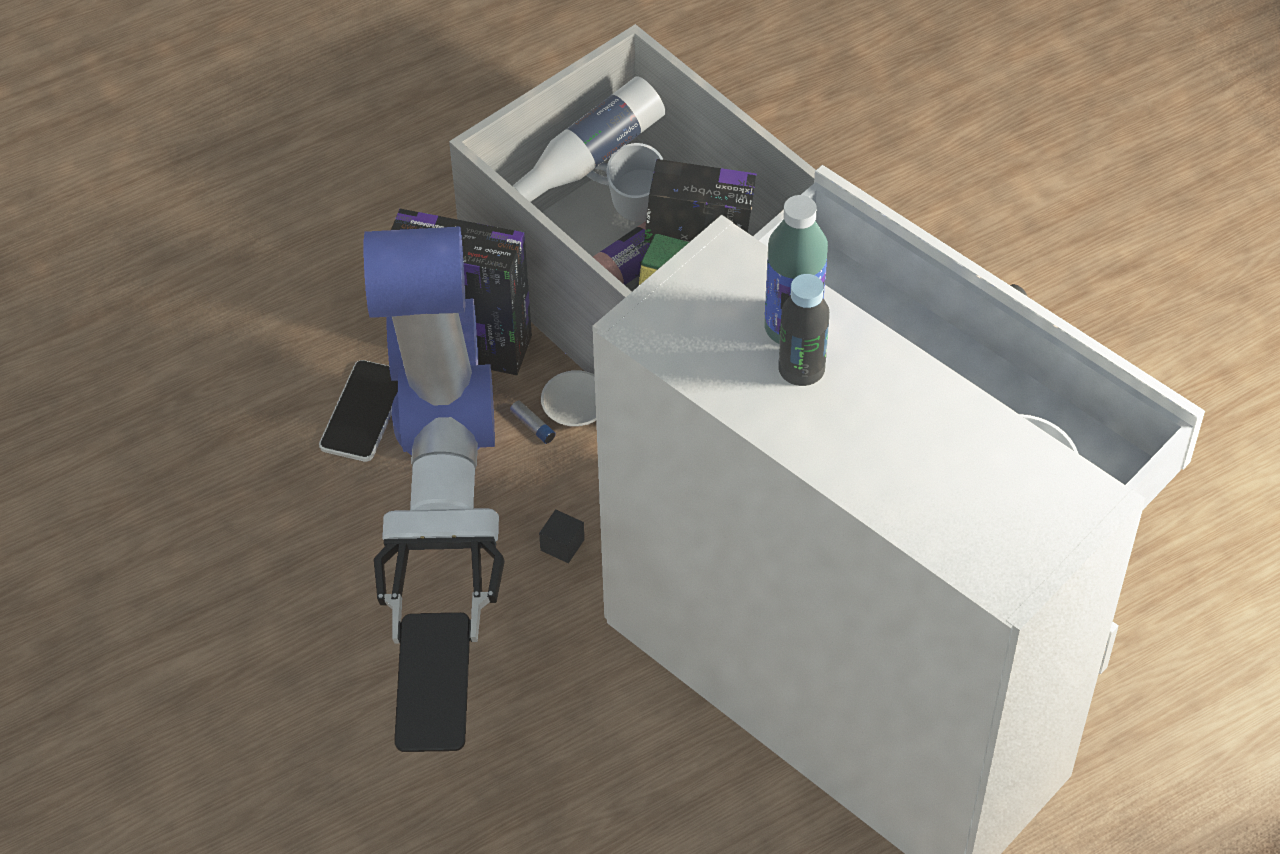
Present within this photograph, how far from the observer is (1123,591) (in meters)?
2.923

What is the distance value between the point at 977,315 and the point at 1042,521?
0.304 meters

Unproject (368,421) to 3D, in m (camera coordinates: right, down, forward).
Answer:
(-0.331, -0.007, 3.069)

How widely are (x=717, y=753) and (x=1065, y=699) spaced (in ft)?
1.428

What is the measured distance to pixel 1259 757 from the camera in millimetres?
2793

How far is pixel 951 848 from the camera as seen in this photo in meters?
2.638

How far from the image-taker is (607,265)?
10.339 ft

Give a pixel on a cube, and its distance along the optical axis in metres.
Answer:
(561,536), 2.930 metres

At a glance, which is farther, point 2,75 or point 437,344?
point 2,75

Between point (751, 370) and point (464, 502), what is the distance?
0.412 meters

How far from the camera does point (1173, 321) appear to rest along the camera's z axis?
3.158m

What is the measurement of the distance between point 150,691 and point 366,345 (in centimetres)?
54.1

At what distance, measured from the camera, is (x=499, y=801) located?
2.770m

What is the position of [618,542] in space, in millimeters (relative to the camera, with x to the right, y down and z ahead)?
(-23, 126, 2742)

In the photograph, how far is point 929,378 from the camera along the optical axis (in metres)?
2.431

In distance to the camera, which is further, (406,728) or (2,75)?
(2,75)

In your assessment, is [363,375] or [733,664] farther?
[363,375]

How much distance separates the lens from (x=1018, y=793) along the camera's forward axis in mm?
2628

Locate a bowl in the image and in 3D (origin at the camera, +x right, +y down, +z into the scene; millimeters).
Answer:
[570,398], at (-85, -35, 3092)
